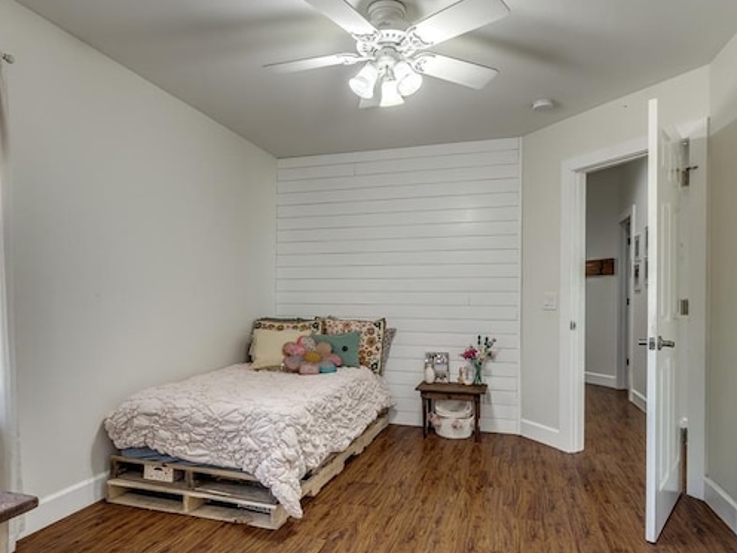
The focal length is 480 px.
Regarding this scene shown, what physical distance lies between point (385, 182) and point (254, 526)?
3.07 meters

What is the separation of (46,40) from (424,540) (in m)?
3.04

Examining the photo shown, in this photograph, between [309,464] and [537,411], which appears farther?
[537,411]

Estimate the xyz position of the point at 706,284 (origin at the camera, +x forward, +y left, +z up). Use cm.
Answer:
(269, -187, -5)

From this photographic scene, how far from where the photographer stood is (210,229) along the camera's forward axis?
369 cm

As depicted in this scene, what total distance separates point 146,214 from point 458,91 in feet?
6.99

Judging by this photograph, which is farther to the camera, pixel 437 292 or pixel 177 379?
pixel 437 292

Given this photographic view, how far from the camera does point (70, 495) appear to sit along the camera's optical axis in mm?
2461

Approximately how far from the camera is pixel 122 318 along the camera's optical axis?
9.29ft

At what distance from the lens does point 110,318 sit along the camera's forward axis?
2.75m

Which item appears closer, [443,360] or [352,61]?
[352,61]

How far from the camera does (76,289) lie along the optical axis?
2.54 m

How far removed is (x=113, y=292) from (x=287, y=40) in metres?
1.69

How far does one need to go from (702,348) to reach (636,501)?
3.07ft

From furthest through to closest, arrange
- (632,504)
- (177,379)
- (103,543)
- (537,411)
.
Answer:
(537,411) → (177,379) → (632,504) → (103,543)

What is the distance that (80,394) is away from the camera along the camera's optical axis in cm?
254

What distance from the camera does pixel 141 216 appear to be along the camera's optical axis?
300cm

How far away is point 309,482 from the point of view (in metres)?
2.65

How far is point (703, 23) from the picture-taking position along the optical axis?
2388 millimetres

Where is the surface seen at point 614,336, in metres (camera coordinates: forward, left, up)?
(6.14, -3.12, -0.77)

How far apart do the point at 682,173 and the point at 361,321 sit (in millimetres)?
2532

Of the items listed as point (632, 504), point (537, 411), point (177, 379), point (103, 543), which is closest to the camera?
point (103, 543)

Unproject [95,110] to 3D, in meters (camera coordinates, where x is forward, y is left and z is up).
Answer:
(2.70, 1.50, 0.91)
